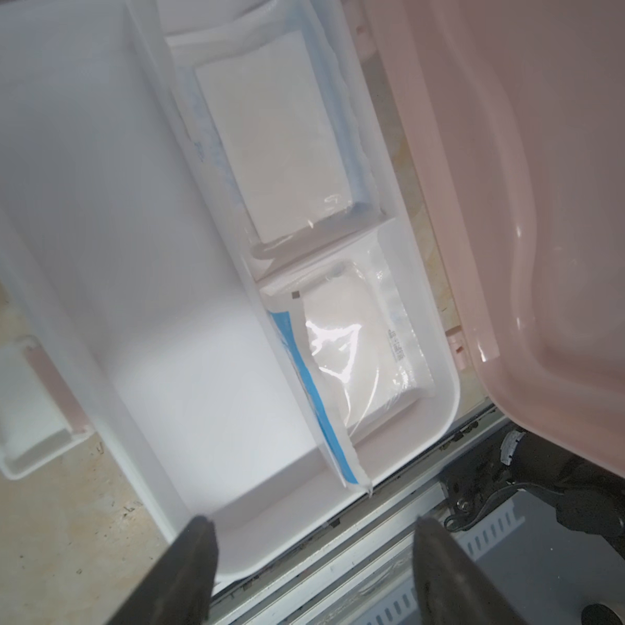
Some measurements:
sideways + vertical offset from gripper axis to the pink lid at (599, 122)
9.7 cm right / 9.3 cm up.
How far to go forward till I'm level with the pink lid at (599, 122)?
6.8 cm.
